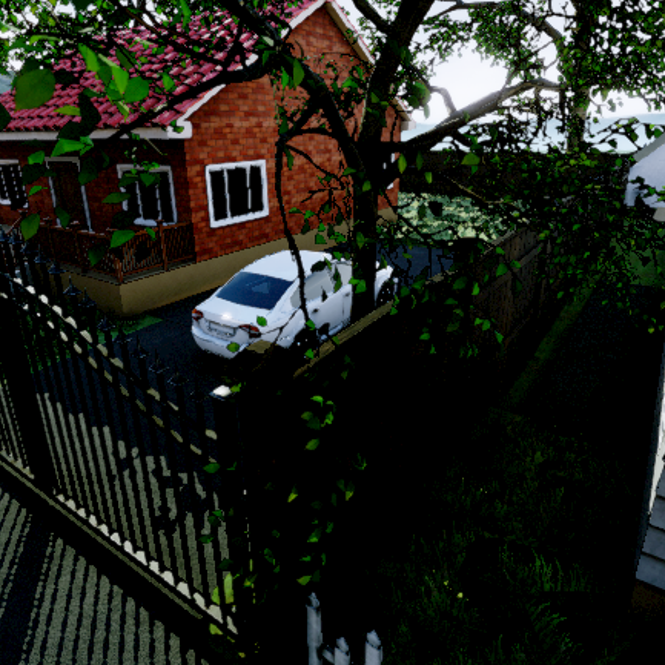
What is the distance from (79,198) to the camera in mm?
13105

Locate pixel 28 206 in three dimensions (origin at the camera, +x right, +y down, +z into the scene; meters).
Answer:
(-9.38, -3.92, 14.66)

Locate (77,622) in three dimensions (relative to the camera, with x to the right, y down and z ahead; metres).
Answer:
(-2.07, 2.33, 4.08)

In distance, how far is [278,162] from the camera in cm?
222

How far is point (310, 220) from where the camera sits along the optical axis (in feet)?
47.0

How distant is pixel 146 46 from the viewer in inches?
238

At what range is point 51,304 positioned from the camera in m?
3.87

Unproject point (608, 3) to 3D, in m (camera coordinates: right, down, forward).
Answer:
(2.15, -2.58, 3.73)

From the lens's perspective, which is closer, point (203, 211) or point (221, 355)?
point (221, 355)

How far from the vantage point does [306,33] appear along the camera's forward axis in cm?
1239

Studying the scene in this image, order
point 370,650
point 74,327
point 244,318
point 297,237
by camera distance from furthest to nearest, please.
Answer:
point 297,237, point 244,318, point 74,327, point 370,650

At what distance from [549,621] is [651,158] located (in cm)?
346

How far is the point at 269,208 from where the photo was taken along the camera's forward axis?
12712 mm

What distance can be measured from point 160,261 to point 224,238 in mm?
1846

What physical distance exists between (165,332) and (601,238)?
8.08 meters

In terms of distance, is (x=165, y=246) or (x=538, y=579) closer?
(x=538, y=579)

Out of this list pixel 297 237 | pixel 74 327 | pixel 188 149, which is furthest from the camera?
pixel 297 237

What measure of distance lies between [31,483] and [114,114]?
856 cm

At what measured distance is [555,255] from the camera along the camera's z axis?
131 inches

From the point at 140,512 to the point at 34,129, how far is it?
39.4 feet

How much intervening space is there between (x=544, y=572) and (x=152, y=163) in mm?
6065

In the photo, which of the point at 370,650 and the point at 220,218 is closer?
the point at 370,650

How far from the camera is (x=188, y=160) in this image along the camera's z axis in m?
10.3
